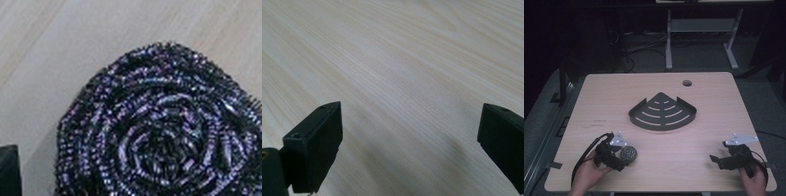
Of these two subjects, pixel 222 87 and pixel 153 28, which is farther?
pixel 153 28

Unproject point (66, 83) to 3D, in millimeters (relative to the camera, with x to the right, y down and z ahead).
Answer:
(-23, -5, 146)

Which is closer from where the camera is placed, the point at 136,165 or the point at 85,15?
the point at 136,165

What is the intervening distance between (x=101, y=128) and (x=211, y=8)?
0.259 feet

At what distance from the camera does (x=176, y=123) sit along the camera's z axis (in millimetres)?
97

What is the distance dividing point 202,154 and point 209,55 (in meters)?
0.062

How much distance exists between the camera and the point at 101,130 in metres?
0.099

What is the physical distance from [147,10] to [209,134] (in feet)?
0.244

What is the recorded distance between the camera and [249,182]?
95mm

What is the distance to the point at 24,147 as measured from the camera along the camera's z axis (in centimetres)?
13.8

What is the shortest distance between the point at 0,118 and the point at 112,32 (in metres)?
0.052

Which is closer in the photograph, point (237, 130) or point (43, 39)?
point (237, 130)

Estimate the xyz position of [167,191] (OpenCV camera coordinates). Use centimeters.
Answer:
(0.9, 2.2, 9.2)

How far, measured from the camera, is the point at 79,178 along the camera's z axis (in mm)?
98

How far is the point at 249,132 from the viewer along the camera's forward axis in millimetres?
98

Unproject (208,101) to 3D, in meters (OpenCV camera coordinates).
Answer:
(0.019, 0.001, 0.099)

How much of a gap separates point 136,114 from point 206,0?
0.075 meters

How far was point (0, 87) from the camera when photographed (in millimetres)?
146

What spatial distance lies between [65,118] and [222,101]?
0.041 m

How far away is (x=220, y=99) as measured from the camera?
100mm

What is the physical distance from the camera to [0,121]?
14.2 centimetres
